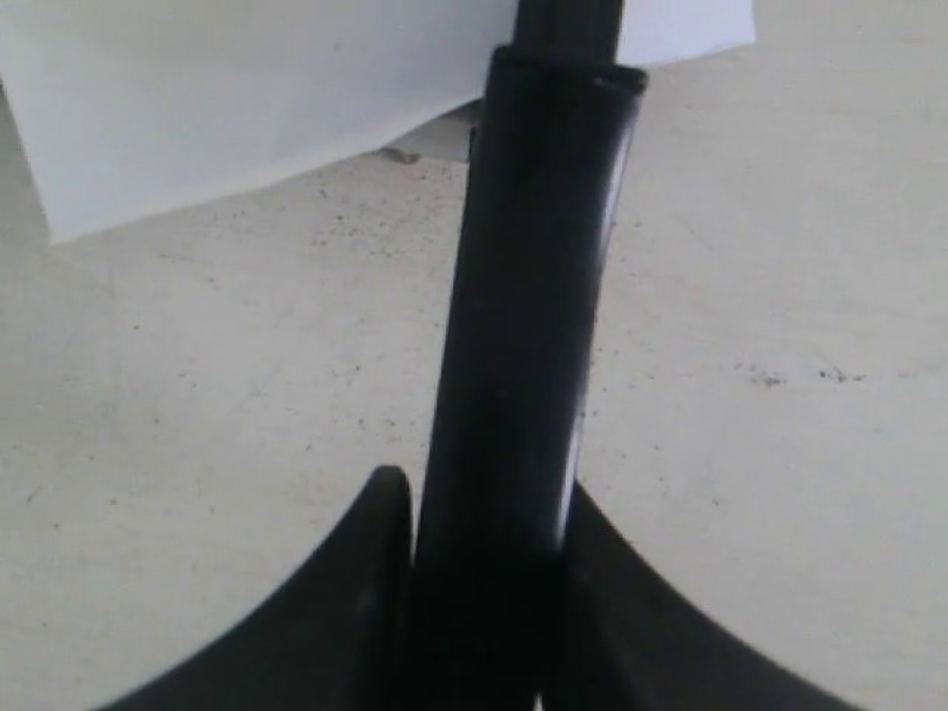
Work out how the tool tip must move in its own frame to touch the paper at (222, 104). left by 1.6 inches, up by 2.5 inches, forward by 1.0 inches
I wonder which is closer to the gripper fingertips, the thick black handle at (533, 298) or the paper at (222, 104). the thick black handle
